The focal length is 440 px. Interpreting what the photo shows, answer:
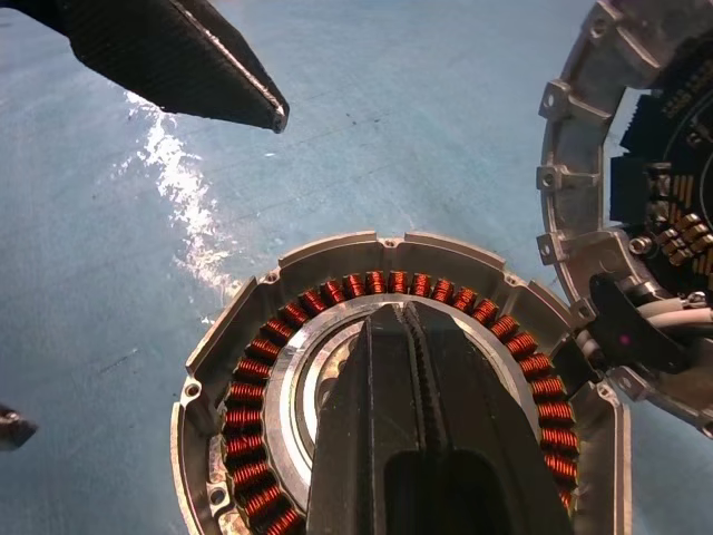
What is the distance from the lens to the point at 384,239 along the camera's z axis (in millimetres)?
131

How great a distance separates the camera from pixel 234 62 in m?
0.076

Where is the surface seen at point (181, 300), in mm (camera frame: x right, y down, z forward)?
(-63, 12, 162)

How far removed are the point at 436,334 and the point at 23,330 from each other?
151 mm

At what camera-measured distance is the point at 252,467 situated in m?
0.094

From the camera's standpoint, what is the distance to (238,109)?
8.2 centimetres

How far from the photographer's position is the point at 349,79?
0.261m

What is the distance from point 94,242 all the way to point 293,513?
5.67 inches

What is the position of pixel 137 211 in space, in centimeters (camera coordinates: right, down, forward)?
(-9.4, -2.5, 19.2)

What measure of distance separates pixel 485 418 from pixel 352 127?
192 mm

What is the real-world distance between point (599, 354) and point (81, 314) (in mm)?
166

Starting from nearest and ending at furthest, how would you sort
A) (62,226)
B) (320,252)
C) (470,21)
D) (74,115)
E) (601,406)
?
1. (601,406)
2. (320,252)
3. (62,226)
4. (74,115)
5. (470,21)

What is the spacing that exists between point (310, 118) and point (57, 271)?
0.139 meters

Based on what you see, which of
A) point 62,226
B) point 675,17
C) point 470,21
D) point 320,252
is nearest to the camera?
point 675,17

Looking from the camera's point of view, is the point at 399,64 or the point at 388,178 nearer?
the point at 388,178

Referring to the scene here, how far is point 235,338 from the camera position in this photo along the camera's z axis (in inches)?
4.71

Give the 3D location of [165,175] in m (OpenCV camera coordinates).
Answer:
(-0.088, -0.044, 0.207)

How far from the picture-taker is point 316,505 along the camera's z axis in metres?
0.056

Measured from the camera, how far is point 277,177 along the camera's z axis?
20.4 centimetres

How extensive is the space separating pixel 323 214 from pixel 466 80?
0.137 m

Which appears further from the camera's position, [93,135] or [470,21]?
[470,21]

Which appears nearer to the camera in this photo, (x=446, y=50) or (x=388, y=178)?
(x=388, y=178)

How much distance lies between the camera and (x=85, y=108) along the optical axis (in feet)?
0.799
